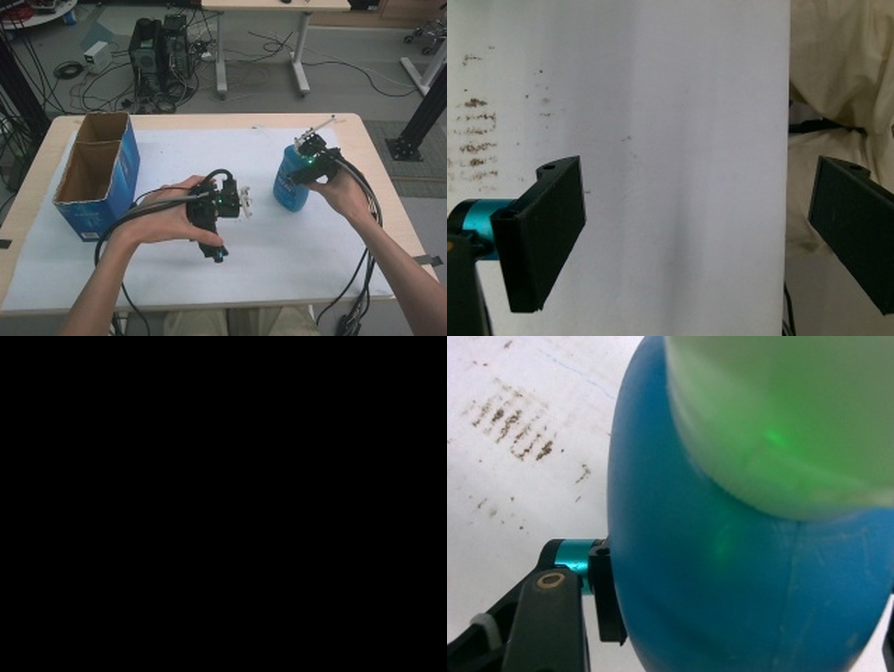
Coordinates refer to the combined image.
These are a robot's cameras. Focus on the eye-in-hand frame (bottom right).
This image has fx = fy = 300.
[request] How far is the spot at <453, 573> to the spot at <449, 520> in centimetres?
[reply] Around 4 cm, point to point.
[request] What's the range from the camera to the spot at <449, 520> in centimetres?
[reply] The camera is 21 cm from the spot at <449, 520>.
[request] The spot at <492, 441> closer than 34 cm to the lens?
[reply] yes
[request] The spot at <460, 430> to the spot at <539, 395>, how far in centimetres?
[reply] Best guess: 6 cm.
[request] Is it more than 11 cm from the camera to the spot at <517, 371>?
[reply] yes
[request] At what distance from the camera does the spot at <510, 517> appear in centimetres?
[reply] Around 21 cm.
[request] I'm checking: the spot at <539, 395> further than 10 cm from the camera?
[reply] yes
